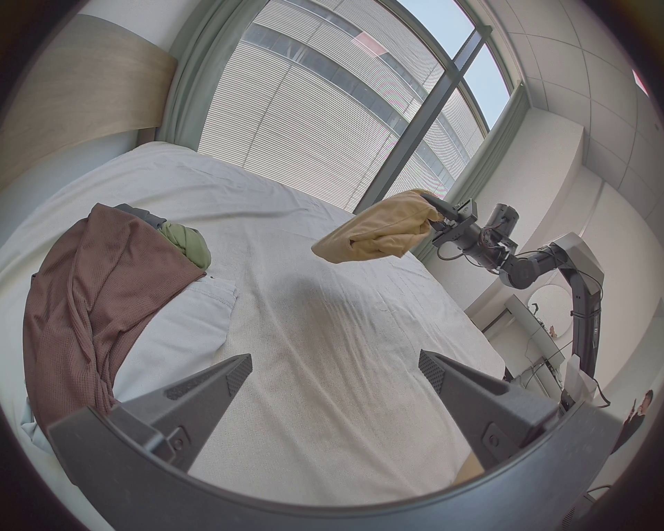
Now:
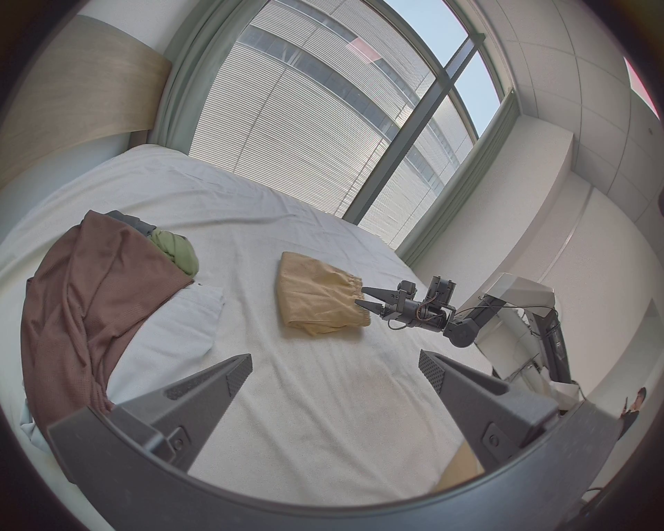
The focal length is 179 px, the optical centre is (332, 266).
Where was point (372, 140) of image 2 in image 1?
[380, 135]
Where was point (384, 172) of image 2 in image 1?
[393, 167]
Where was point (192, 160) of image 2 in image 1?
[201, 156]
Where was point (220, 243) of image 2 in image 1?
[231, 237]
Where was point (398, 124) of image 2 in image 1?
[407, 119]
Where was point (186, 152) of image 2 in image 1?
[194, 149]
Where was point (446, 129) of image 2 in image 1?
[456, 122]
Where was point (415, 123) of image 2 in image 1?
[424, 117]
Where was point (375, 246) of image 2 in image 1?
hidden
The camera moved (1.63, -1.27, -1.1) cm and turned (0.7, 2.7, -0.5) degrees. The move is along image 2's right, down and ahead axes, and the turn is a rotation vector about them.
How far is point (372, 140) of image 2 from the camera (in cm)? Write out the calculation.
Same point in image 1: (380, 135)
Lens distortion: too large to triangulate
Depth by eye ~ 124.3 cm
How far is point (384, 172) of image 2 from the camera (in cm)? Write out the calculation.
Same point in image 1: (393, 167)
Lens distortion: too large to triangulate
Depth by eye ~ 135.2 cm
